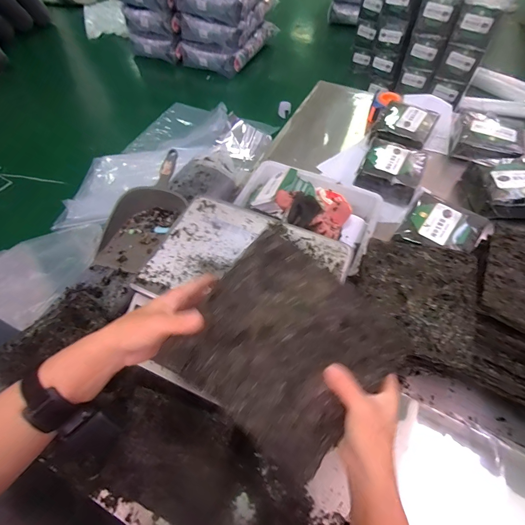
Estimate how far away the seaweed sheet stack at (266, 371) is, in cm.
31.9
